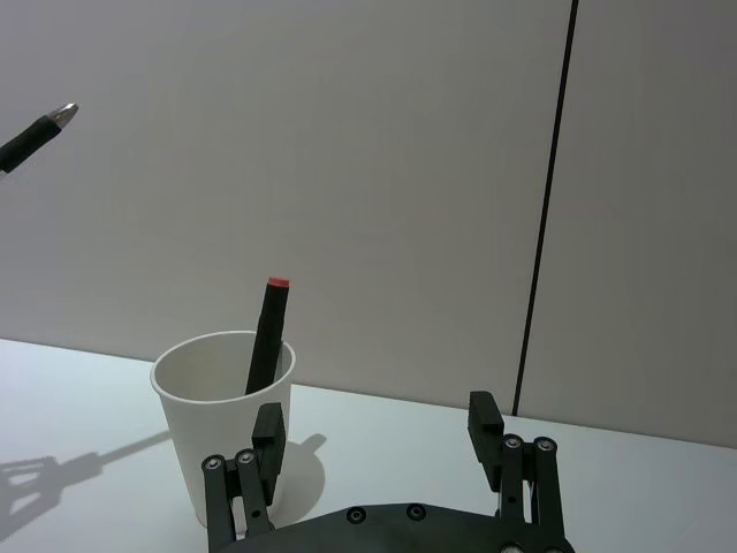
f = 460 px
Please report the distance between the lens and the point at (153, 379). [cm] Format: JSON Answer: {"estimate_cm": 27.1}
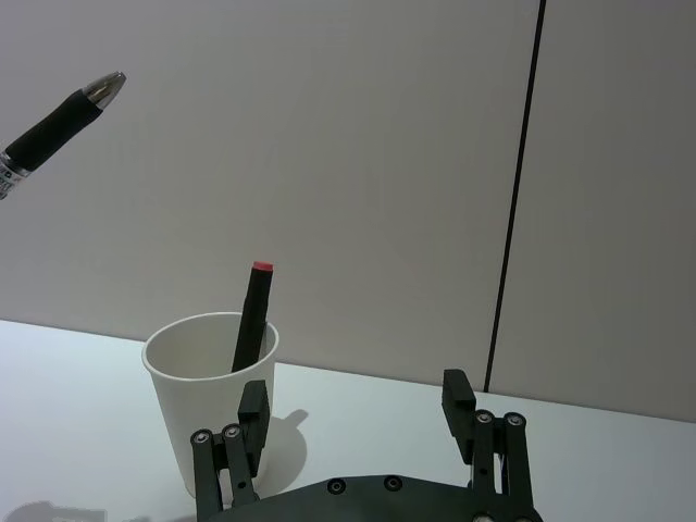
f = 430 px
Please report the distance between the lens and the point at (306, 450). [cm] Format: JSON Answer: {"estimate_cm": 35.3}
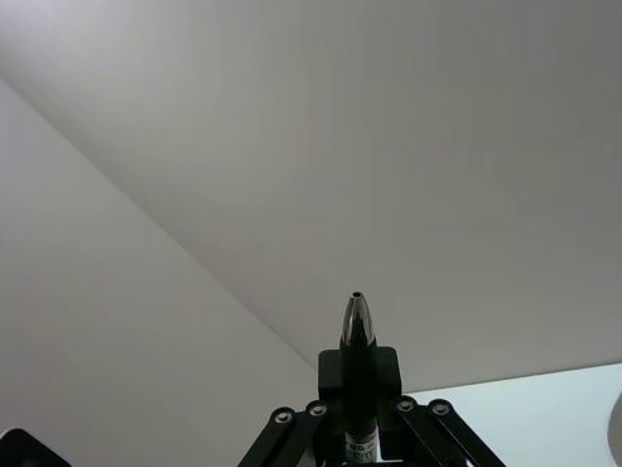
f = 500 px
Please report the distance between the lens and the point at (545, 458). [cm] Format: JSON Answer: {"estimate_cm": 44.2}
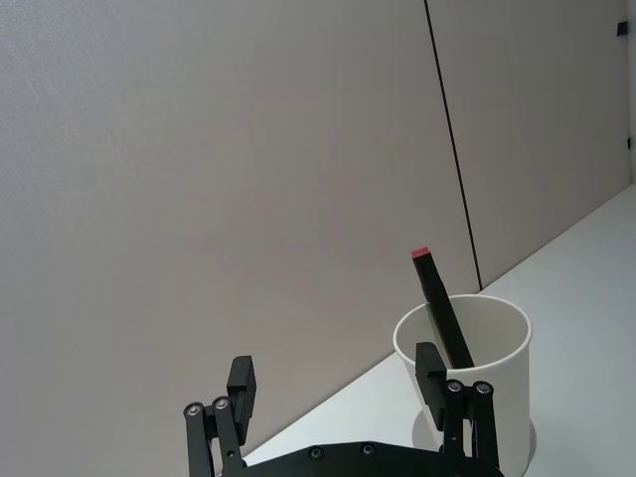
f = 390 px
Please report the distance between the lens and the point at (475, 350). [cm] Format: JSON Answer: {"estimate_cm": 30.1}
